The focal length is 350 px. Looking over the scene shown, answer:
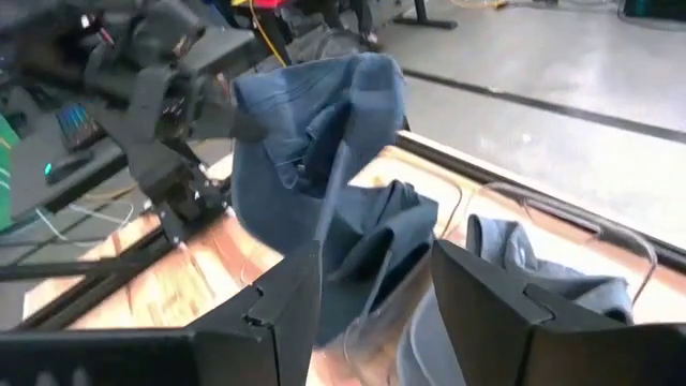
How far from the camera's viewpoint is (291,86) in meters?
0.34

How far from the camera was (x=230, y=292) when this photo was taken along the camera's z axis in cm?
54.9

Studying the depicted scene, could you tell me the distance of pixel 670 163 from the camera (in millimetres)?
1486

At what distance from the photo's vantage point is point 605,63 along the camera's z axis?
209.5 centimetres

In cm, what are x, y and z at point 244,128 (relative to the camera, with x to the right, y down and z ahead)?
(-10.2, -6.5, 34.2)

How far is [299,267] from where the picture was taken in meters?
0.08

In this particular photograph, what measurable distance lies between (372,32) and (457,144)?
192.9cm

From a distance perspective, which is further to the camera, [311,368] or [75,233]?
[75,233]

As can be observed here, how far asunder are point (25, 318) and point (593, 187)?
1889 mm

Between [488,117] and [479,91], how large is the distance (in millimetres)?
309

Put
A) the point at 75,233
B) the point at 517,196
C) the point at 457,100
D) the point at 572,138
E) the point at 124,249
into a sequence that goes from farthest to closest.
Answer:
the point at 75,233 → the point at 457,100 → the point at 572,138 → the point at 124,249 → the point at 517,196

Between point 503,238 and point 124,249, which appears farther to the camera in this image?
point 124,249

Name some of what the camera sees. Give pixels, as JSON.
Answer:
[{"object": "hat", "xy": [321, 176]}]

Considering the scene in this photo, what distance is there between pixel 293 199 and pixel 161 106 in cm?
15.2

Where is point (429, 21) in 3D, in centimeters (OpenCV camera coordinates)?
(75.1, -161.4, 324.8)

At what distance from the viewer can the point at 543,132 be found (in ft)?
6.01

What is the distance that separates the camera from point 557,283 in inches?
11.19

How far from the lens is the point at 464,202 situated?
0.53 metres
